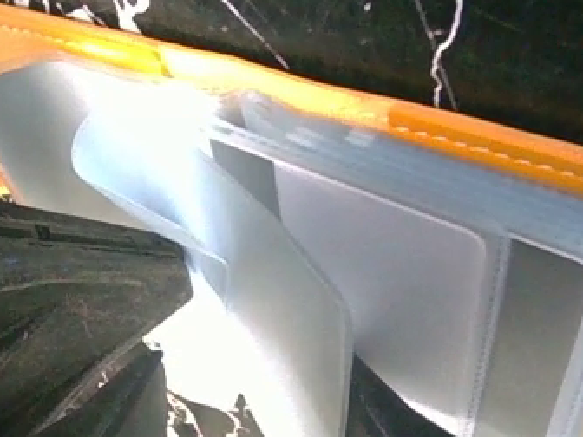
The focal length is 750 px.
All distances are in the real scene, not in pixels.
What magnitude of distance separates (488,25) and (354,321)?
0.204ft

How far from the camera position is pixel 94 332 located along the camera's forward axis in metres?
0.153

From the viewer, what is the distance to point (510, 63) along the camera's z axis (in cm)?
10.1

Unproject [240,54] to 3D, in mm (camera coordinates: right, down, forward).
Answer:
(-9, -27, 126)

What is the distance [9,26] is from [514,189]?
10.3 centimetres

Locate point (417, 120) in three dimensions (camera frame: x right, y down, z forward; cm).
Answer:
(1.8, -1.4, 11.2)

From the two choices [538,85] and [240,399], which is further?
[240,399]

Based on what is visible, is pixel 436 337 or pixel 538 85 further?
pixel 436 337

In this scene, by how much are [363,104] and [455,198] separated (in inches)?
0.78

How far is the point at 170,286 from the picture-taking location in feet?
0.526

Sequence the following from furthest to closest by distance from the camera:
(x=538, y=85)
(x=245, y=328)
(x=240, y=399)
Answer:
(x=240, y=399) > (x=245, y=328) > (x=538, y=85)

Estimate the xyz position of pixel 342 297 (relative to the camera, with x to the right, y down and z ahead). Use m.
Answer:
(0.009, 0.014, 0.133)

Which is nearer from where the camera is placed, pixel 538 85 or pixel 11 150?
pixel 538 85

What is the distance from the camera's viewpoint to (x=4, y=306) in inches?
5.22

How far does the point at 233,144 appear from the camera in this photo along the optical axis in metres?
0.131

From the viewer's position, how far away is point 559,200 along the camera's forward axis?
0.104m

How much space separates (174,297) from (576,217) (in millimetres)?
89

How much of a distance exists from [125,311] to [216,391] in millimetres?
77

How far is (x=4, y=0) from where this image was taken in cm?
15.1

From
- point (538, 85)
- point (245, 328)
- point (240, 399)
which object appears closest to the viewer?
point (538, 85)

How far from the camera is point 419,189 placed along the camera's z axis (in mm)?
115

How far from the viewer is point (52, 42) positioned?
0.145 metres

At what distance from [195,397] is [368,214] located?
136mm
